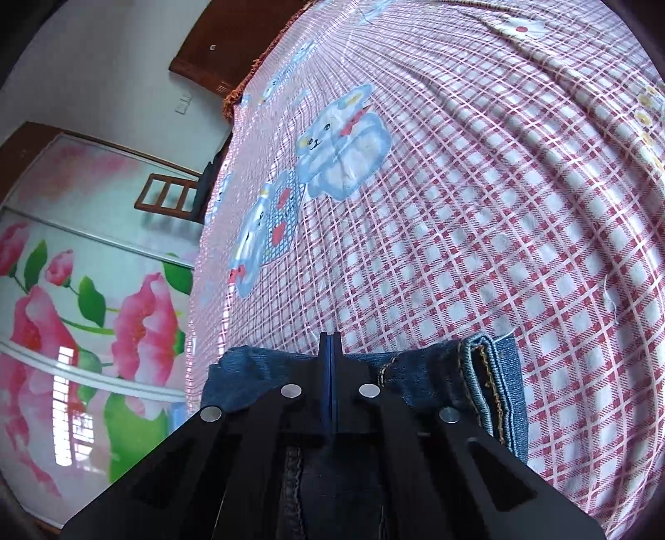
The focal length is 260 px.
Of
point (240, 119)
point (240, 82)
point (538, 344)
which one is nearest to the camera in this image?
point (538, 344)

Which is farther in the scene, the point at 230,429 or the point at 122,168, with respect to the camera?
the point at 122,168

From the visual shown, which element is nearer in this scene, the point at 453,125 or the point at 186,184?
the point at 453,125

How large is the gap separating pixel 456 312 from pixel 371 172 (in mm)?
127

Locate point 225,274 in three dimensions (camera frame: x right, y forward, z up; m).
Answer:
(-0.176, 0.404, 0.007)

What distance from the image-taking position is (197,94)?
1231 millimetres

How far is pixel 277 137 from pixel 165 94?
1646 millimetres

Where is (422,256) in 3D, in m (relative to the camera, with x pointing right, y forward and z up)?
(0.050, 0.137, 0.013)

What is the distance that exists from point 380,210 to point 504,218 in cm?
8.6

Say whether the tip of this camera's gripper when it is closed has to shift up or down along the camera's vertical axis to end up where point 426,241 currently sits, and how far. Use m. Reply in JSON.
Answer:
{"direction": "up", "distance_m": 0.057}

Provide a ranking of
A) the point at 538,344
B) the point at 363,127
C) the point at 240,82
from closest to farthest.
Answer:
the point at 538,344 → the point at 363,127 → the point at 240,82

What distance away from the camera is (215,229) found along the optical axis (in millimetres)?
571

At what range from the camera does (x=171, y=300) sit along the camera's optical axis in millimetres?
1295

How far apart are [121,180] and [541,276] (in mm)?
2110

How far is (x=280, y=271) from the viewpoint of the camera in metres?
0.256

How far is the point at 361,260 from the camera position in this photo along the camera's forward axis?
17.3 cm

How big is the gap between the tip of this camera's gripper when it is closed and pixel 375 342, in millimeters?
30

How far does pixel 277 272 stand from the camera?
0.851 feet

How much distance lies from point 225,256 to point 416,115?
1.260ft

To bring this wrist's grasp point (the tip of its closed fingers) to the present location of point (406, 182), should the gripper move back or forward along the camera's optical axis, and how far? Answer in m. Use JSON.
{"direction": "forward", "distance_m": 0.029}

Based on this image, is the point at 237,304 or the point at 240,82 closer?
the point at 237,304

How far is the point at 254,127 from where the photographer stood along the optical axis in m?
0.600

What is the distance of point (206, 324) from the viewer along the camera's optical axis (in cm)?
43.1

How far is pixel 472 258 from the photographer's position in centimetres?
11.2

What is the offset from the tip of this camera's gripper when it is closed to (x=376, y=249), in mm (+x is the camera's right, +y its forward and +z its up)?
(28, 35, 56)

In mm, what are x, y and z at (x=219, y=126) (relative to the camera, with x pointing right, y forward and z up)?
(-813, 1502, 1103)

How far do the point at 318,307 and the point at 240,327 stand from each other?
5.98 inches
